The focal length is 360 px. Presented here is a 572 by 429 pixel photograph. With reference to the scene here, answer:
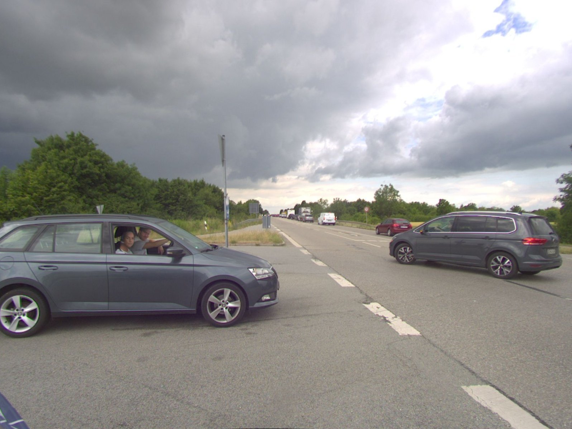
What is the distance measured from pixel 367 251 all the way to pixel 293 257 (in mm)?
4369

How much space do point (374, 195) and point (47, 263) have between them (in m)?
54.0

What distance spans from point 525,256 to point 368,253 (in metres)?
6.28

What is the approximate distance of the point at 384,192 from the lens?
55.6 m

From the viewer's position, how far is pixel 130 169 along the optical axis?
36942 millimetres

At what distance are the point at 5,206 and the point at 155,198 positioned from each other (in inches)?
651

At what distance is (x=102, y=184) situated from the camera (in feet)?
120

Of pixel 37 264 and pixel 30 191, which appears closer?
pixel 37 264

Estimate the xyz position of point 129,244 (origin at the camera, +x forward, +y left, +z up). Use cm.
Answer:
(485, 217, -40)

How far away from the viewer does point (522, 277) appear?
8.68m

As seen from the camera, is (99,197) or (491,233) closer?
(491,233)

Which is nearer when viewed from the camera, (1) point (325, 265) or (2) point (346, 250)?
(1) point (325, 265)

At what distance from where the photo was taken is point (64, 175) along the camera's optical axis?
104 ft

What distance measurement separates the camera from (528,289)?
7.87 meters

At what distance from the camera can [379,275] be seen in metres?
8.99

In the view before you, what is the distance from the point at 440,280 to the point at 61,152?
3745 centimetres

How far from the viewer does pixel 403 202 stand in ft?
184

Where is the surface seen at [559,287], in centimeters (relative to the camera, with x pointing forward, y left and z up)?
(800, -591, -154)

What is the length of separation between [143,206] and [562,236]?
119 feet

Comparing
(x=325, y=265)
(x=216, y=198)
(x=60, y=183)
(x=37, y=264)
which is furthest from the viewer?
(x=216, y=198)

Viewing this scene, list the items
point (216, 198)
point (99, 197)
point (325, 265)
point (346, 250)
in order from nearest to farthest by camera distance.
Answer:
1. point (325, 265)
2. point (346, 250)
3. point (99, 197)
4. point (216, 198)

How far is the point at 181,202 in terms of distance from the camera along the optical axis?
4280cm

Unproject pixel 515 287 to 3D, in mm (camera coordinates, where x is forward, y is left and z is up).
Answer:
(8019, -4992, -1555)
